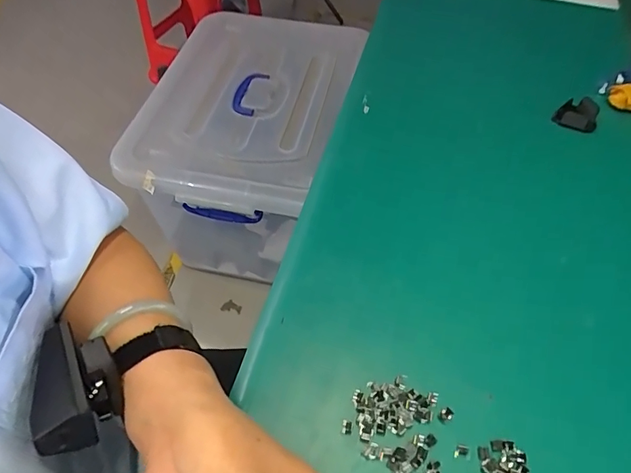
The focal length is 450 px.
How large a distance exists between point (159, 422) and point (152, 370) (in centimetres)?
3.2

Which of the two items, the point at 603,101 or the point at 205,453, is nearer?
the point at 205,453

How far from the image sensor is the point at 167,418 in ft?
0.759

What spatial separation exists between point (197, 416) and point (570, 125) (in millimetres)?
439

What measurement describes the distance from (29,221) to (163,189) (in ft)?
2.097

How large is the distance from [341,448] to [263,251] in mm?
809

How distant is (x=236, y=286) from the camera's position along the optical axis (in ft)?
3.882

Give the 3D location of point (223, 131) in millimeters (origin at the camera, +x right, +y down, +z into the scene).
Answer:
(-209, -237, 1019)

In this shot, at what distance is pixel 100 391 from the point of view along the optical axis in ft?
0.787

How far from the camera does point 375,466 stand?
0.896ft

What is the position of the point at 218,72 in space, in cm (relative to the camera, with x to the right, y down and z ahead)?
(-24.0, -40.6, 111.5)

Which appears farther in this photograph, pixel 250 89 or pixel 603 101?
pixel 250 89

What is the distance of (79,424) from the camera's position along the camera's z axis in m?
0.228

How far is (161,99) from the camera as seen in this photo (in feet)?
3.468

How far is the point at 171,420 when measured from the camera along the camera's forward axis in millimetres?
229

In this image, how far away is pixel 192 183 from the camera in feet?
2.856

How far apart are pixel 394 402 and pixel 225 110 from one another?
0.880 meters

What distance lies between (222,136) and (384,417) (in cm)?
84.1

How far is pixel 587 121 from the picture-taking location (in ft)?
1.483

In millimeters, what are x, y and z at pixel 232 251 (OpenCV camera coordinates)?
(-209, 38, 1127)

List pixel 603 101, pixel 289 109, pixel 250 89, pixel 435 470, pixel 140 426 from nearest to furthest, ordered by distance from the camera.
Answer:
pixel 140 426, pixel 435 470, pixel 603 101, pixel 250 89, pixel 289 109

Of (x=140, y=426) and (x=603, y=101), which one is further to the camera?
(x=603, y=101)

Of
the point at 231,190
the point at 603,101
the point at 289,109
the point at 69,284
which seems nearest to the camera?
the point at 69,284
